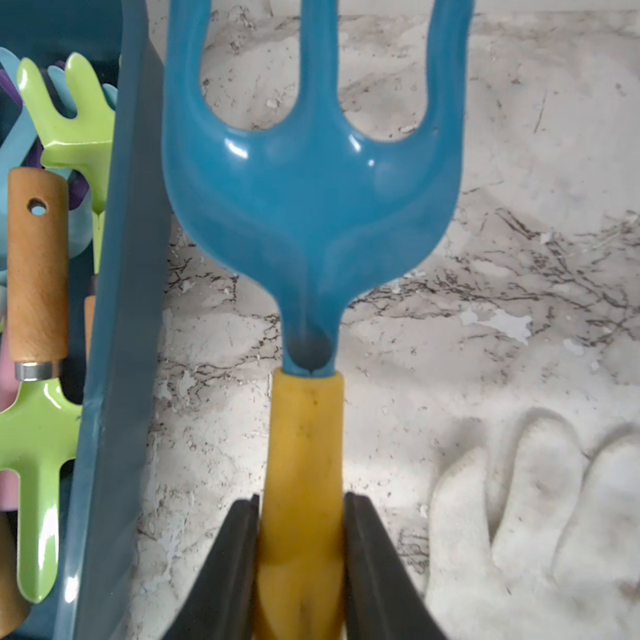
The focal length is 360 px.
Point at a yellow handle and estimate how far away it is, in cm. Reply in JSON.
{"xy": [301, 545], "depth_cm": 7.8}
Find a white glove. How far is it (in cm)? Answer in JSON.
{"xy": [571, 574], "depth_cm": 15.8}
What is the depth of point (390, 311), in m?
0.18
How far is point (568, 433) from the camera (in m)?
0.16
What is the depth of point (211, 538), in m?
0.18
